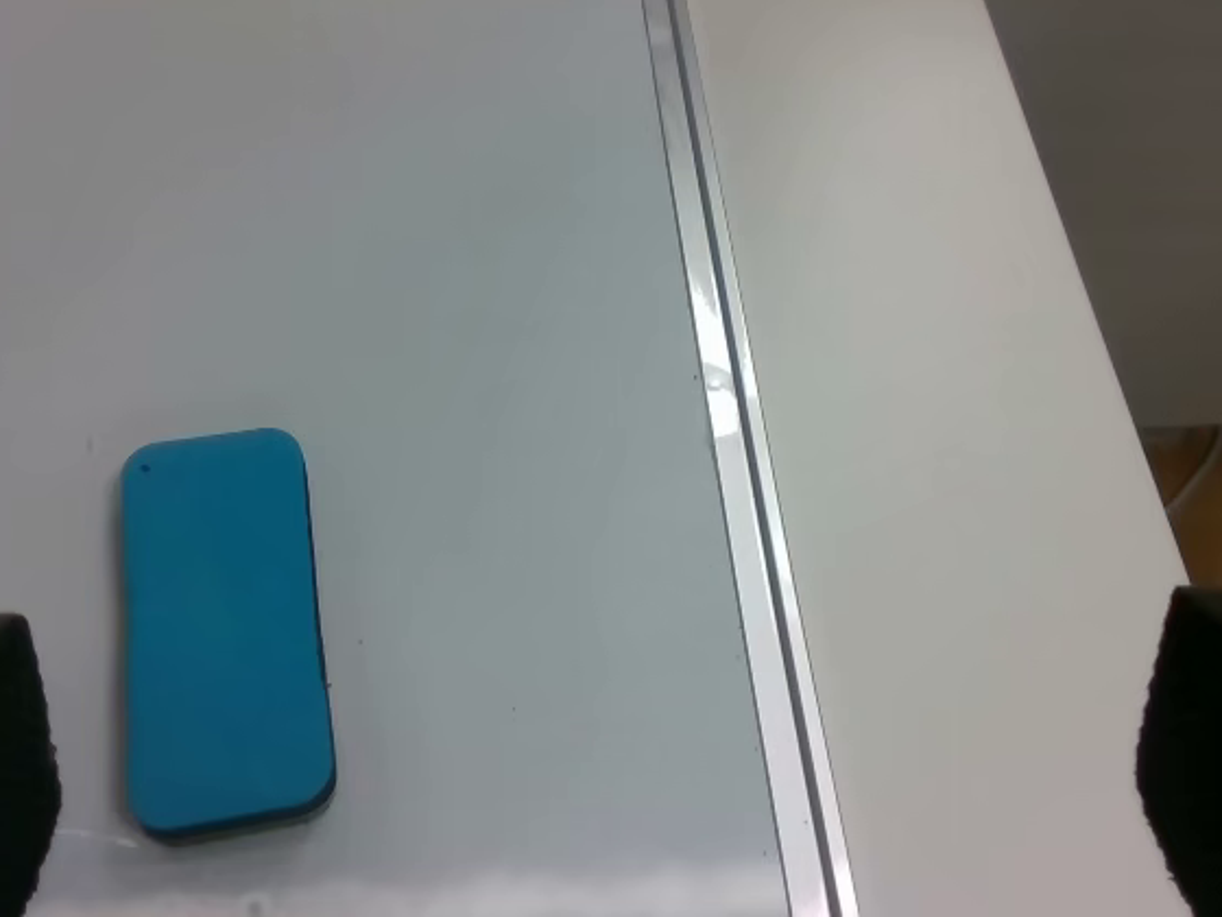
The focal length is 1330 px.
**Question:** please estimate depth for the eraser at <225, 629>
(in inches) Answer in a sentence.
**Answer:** Relative to the camera, the eraser at <225, 629> sits at a depth of 15 in.

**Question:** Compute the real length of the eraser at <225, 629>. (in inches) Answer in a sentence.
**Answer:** Tip to tip, the eraser at <225, 629> measures about 5 in.

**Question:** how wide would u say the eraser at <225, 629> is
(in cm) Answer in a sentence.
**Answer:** A grasp on the eraser at <225, 629> requires a jaw opening of about 6 cm.

